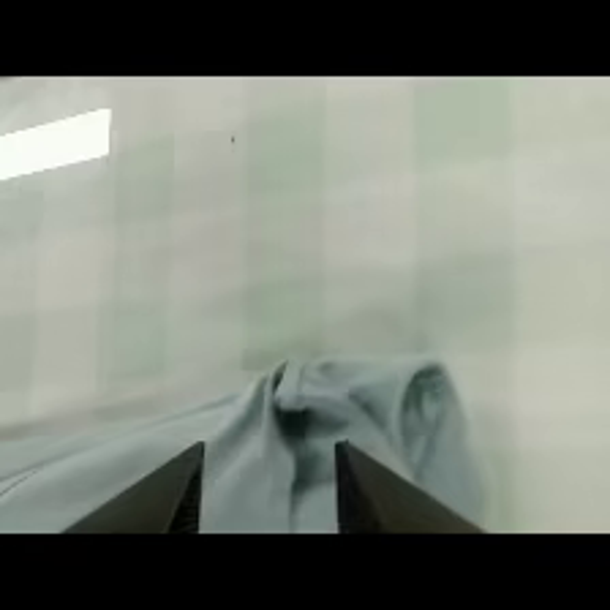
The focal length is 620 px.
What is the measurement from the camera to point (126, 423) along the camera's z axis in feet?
0.987

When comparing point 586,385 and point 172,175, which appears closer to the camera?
point 586,385

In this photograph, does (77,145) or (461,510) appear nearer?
(461,510)

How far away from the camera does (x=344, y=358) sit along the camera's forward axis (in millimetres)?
268

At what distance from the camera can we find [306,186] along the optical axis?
0.282 meters

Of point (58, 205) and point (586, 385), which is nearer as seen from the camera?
point (586, 385)

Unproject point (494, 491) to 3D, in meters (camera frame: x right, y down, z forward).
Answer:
(0.089, 0.059, 0.243)

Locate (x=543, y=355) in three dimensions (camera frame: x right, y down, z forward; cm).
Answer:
(10.8, 0.6, 24.2)

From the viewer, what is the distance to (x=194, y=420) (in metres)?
0.286

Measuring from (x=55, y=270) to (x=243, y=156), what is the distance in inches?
4.53

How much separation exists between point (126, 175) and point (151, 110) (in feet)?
0.115

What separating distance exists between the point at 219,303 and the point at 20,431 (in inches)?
4.96

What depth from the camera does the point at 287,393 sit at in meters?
0.267

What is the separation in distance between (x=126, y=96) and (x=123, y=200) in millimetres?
55

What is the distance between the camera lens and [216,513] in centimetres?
26.8

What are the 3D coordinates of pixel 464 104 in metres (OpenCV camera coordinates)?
(0.083, -0.098, 0.260)

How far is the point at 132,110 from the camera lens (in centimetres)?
31.9

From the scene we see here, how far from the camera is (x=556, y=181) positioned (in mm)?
246

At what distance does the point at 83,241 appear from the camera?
1.056 ft

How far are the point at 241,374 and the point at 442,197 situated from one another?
0.116 m

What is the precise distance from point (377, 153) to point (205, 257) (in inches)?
3.58
